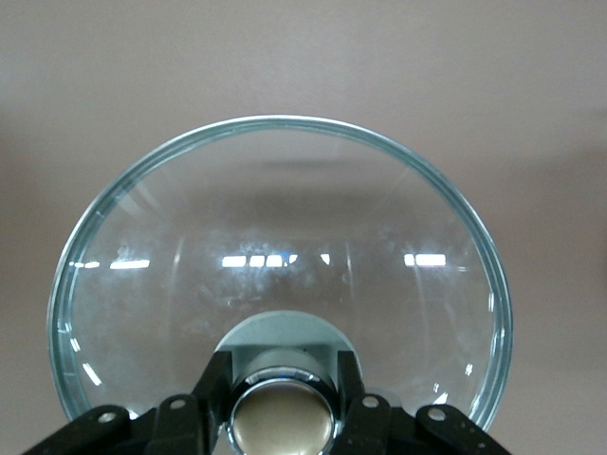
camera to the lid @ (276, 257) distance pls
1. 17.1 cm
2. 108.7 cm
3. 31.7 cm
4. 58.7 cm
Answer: 3. 31.7 cm
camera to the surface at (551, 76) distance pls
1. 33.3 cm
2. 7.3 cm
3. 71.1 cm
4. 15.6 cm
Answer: 1. 33.3 cm
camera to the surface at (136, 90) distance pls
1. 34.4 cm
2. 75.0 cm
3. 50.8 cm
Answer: 1. 34.4 cm
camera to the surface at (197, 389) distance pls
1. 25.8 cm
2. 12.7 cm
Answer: 2. 12.7 cm
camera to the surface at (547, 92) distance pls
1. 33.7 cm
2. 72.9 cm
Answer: 1. 33.7 cm
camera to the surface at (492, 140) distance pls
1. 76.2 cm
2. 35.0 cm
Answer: 2. 35.0 cm
